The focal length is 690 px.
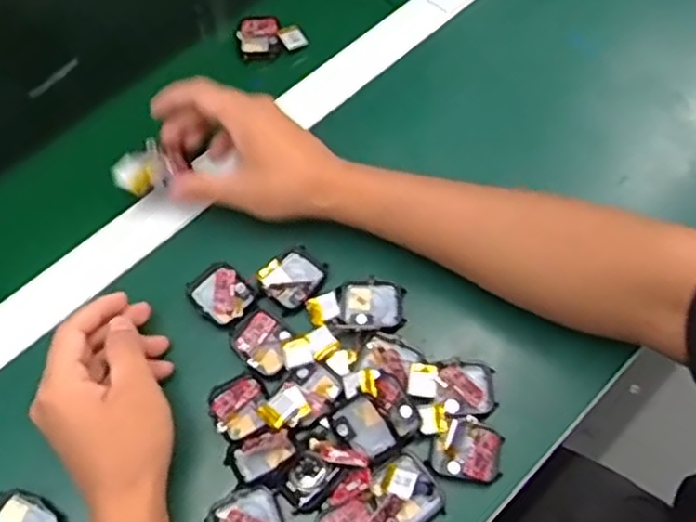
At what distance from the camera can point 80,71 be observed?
1058 millimetres

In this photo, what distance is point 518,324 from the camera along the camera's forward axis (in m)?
0.480

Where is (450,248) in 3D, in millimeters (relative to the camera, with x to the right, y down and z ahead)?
(69, -8, 469)

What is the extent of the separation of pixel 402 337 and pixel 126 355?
0.593 feet

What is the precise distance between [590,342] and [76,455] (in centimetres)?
32.8

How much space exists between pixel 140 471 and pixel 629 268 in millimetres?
311

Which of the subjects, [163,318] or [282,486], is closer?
[282,486]

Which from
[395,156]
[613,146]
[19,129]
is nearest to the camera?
[613,146]

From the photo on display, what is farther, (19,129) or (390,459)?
(19,129)

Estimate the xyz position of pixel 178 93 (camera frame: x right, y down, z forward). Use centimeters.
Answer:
(-11.6, -11.5, 47.6)

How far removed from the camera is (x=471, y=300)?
19.23 inches

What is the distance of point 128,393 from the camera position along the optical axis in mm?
398

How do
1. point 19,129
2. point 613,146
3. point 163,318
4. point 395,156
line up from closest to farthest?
point 163,318 → point 613,146 → point 395,156 → point 19,129

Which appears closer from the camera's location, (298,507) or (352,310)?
(298,507)

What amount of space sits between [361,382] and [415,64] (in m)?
0.334

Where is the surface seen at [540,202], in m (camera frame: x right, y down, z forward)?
(0.124, -0.038, 0.446)

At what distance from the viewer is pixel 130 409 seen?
0.395 m

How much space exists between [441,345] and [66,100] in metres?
0.835

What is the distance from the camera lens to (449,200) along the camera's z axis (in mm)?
461

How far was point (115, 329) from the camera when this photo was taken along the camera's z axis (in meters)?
0.430

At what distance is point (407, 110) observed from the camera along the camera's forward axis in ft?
2.116

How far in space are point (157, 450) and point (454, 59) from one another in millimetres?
438

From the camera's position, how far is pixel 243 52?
1.927 ft
